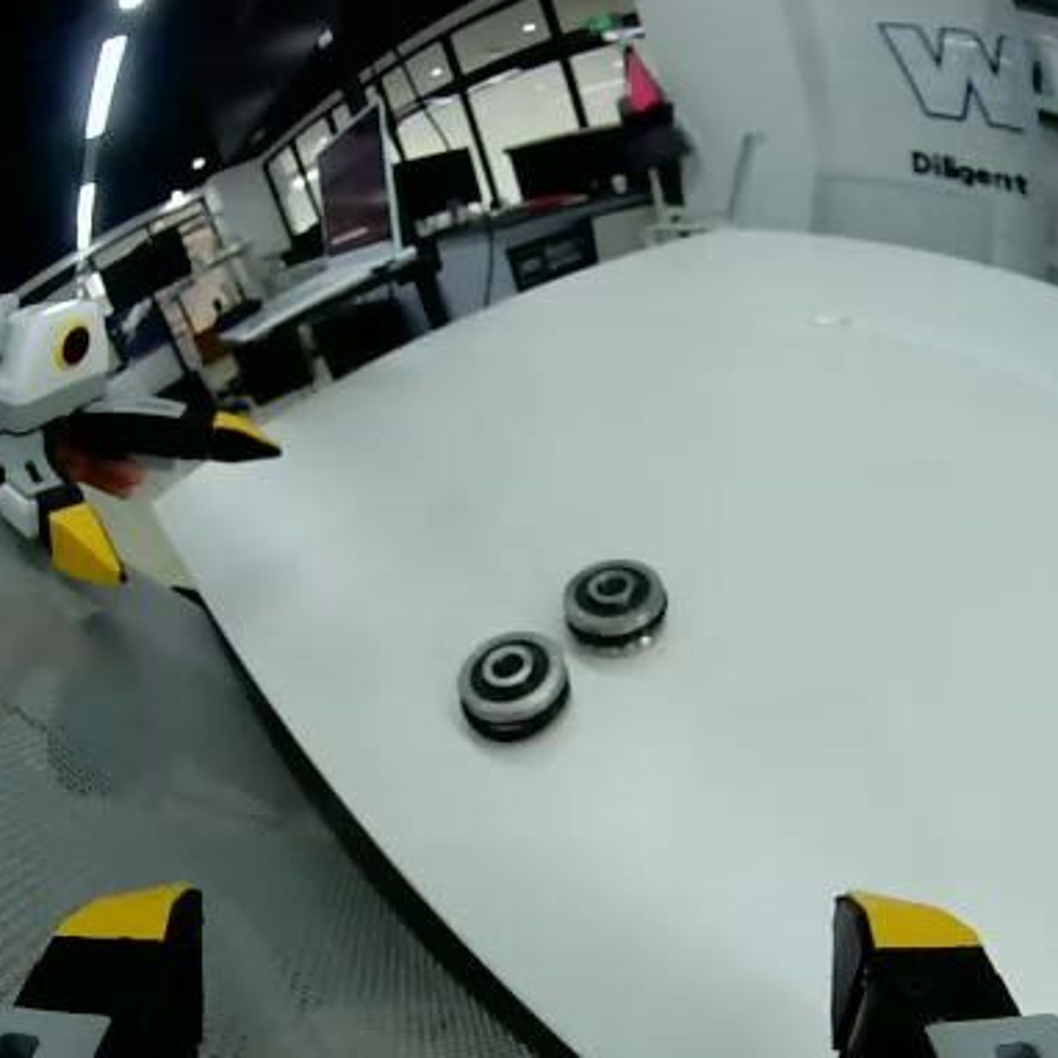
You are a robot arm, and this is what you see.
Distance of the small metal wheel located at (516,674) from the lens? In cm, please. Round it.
22

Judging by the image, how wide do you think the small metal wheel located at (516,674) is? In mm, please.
40

